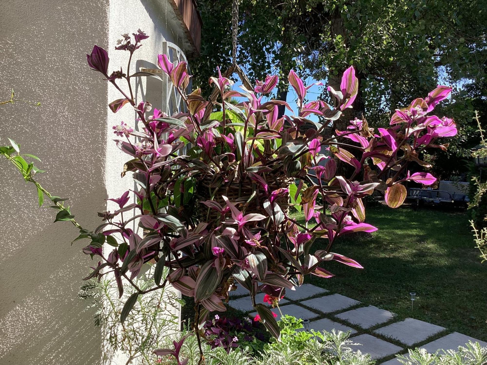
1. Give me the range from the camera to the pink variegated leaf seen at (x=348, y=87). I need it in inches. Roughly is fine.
51 inches
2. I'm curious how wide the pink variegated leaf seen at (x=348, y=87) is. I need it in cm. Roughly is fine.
4 centimeters
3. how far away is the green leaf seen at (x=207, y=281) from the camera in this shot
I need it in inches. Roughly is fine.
48 inches
